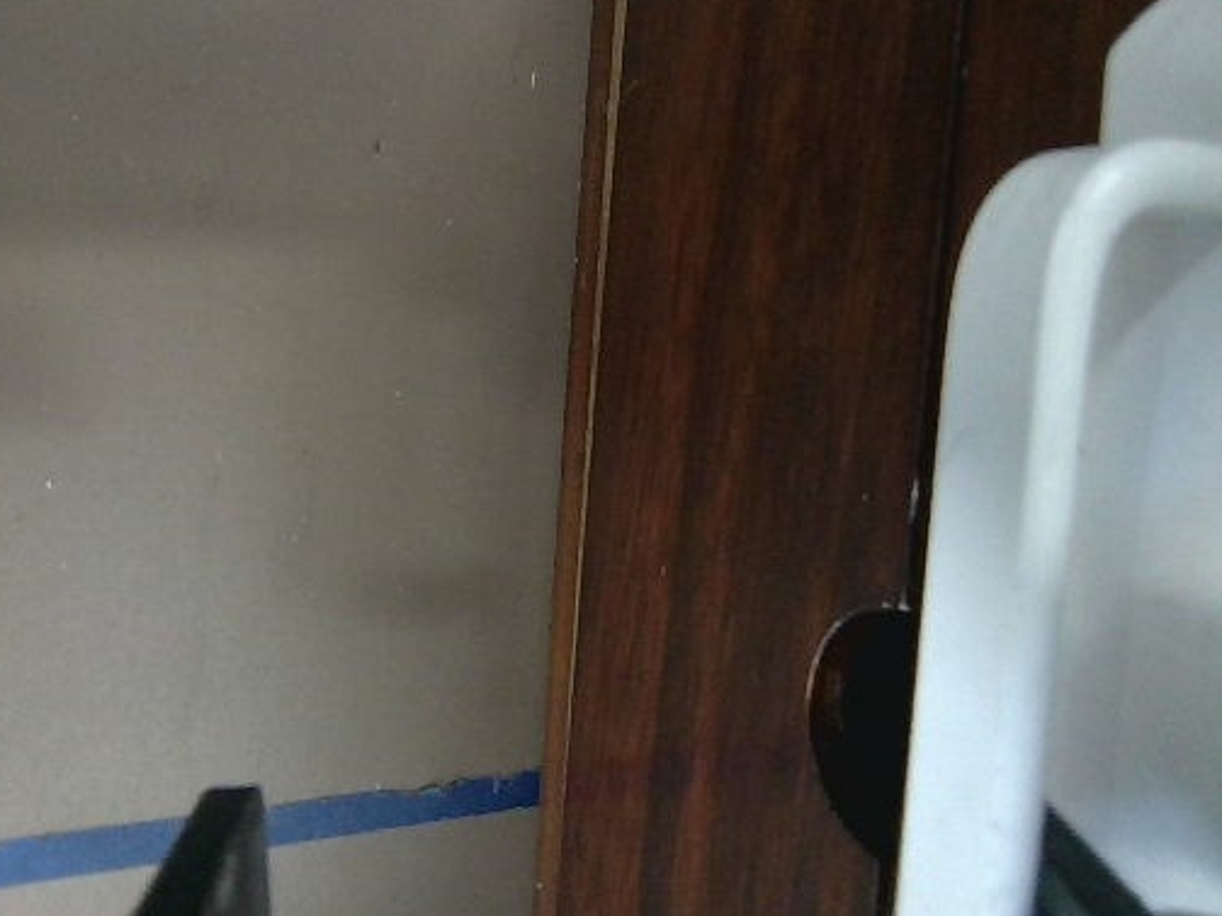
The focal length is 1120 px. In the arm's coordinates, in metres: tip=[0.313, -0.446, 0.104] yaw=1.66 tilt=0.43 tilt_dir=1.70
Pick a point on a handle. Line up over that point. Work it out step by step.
Handle: at (1024, 538)
Spot straight below the gripper: (371, 612)
Offset right in the picture ≈ 0.022 m
Offset up in the picture ≈ 0.046 m
Picture right, in the arm's axes = (cos(yaw), sin(yaw)) = (cos(1.66), sin(1.66)) = (-0.089, 0.996)
Picture up, in the arm's axes = (-sin(yaw), cos(yaw)) = (-0.996, -0.089)
Move = offset right · picture right + offset up · picture up = 0.022 · (-0.089, 0.996) + 0.046 · (-0.996, -0.089) = (-0.048, 0.018) m
Goal = tip + move = (0.313, -0.446) + (-0.048, 0.018) = (0.265, -0.428) m
Length of the move = √((-0.048)² + 0.018²) = 0.051 m
Lined up before the move (within 0.02 m)? 0.051 ≥ 0.02, so no
